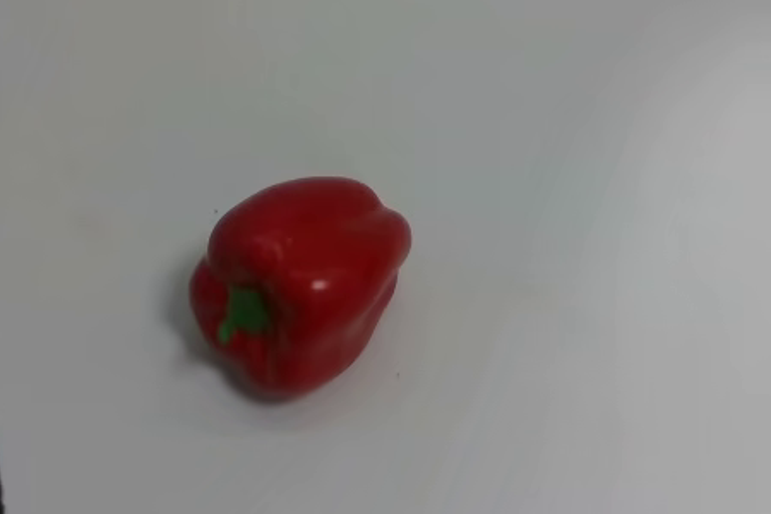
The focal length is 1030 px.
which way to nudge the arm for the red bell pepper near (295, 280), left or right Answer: left
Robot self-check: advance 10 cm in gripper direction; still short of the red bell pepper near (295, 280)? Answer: yes
